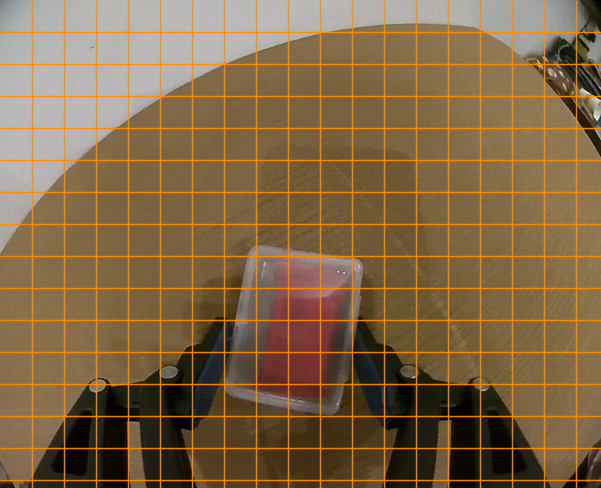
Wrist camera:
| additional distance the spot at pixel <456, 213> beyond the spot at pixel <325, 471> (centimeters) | 4.2 |
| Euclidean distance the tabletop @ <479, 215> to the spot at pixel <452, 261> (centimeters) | 4.3 |
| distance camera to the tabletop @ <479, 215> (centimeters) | 14.5 |
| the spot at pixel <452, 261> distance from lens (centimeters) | 13.8 |
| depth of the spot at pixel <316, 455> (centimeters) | 10.8 |
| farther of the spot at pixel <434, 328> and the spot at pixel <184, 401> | spot at pixel <434, 328> |
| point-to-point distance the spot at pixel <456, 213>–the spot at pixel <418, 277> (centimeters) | 5.4 |
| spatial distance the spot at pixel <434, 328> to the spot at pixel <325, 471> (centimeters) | 10.7 |
